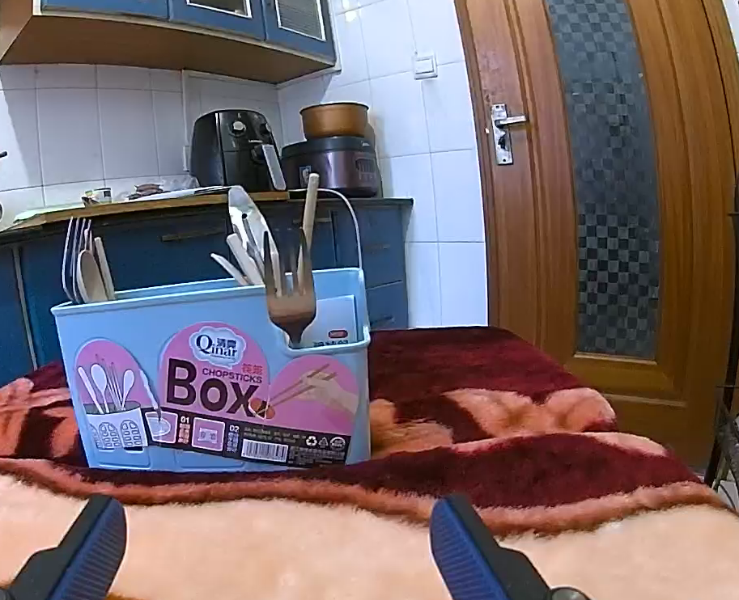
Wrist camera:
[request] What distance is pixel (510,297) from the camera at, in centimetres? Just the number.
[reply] 144.8
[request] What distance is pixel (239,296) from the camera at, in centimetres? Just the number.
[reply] 25.5
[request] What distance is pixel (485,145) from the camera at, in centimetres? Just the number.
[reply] 144.5
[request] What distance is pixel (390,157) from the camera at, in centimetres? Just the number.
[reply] 168.2
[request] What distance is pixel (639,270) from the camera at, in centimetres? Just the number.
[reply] 127.2
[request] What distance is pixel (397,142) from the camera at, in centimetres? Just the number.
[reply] 165.4
